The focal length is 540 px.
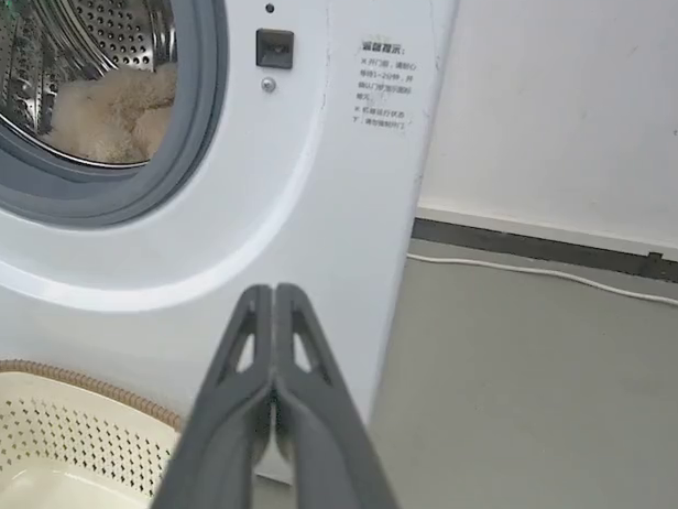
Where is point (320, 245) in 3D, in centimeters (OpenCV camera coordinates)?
(-1.4, -0.6, 37.2)

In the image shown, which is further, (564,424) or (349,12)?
(564,424)

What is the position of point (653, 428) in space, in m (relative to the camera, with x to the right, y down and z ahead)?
(0.393, 0.220, 0.729)

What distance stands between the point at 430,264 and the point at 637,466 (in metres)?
0.416

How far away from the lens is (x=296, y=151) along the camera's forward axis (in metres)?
0.355

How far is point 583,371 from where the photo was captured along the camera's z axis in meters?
0.795

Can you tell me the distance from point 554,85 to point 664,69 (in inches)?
5.21

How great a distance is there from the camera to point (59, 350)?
52.2 centimetres

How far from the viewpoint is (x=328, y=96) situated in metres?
0.311

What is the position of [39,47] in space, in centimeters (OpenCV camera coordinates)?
(-34.4, -23.9, 57.6)

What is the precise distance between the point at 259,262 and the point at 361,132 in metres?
0.127

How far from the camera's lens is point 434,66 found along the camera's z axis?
11.54 inches

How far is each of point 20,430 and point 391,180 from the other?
0.505m

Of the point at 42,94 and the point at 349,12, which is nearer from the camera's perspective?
the point at 349,12

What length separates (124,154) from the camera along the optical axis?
54.2cm

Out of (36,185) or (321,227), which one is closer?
(321,227)

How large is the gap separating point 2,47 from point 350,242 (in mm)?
447

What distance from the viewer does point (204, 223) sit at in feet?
1.340

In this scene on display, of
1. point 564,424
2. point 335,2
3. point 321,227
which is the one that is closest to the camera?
point 335,2

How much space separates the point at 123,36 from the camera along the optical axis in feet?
2.111

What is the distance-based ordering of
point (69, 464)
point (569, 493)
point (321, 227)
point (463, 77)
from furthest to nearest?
point (463, 77)
point (569, 493)
point (69, 464)
point (321, 227)

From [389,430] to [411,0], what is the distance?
1.761 feet

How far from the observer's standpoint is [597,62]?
78.4cm
